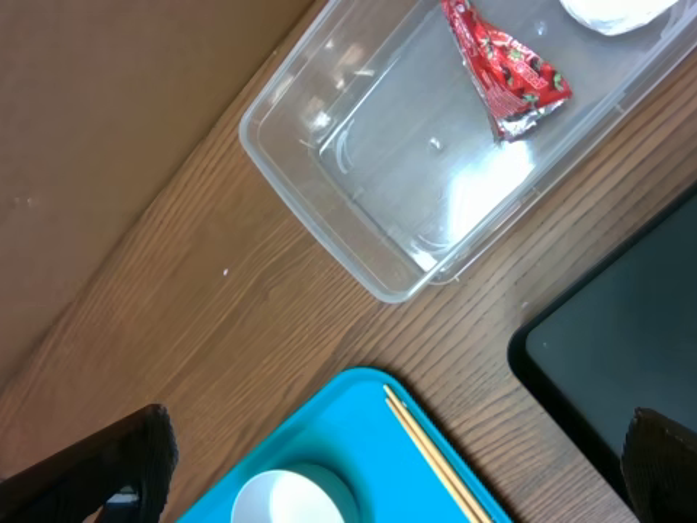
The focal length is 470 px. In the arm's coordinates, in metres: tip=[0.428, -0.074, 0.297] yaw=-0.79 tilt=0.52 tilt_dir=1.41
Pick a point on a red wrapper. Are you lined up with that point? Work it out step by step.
Red wrapper: pixel (522, 86)
Spot straight below the gripper: (516, 296)
Offset right in the image: about 0.005 m
Offset up in the image: about 0.164 m
Image right, in the arm's axes = (cos(yaw), sin(yaw)) = (cos(-0.79), sin(-0.79)) = (0.704, -0.710)
Image up, in the arm's axes = (-sin(yaw), cos(yaw)) = (0.710, 0.704)
Move = offset right * image right + offset up * image up = 0.005 * (0.704, -0.710) + 0.164 * (0.710, 0.704) = (0.120, 0.112) m
Goal = tip + move = (0.428, -0.074) + (0.120, 0.112) = (0.548, 0.038) m
Distance to move = sqrt(0.120^2 + 0.112^2) = 0.164 m
Lined up (within 0.02 m)? 0.164 >= 0.02, so no
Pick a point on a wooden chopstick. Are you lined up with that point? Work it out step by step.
Wooden chopstick: pixel (450, 480)
Spot straight below the gripper: (516, 296)
Offset right in the image: about -0.051 m
Offset up in the image: about -0.158 m
Image right, in the arm's axes = (cos(yaw), sin(yaw)) = (cos(-0.79), sin(-0.79)) = (0.704, -0.710)
Image up, in the arm's axes = (-sin(yaw), cos(yaw)) = (0.710, 0.704)
Move = offset right * image right + offset up * image up = -0.051 * (0.704, -0.710) + (-0.158) * (0.710, 0.704) = (-0.148, -0.075) m
Goal = tip + move = (0.428, -0.074) + (-0.148, -0.075) = (0.280, -0.149) m
Distance to move = sqrt((-0.148)^2 + (-0.075)^2) = 0.166 m
Lined up (within 0.02 m)? 0.166 >= 0.02, so no
